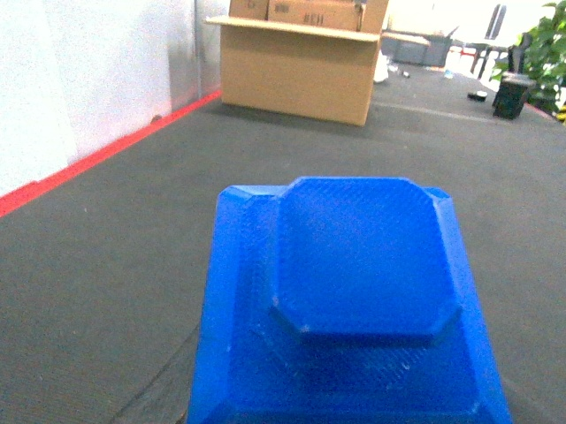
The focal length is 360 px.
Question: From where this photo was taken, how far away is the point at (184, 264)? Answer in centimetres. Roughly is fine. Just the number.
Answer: 46

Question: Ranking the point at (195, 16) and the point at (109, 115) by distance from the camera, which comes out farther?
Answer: point at (195, 16)

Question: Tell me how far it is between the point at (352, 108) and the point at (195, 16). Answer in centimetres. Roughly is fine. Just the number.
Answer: 55

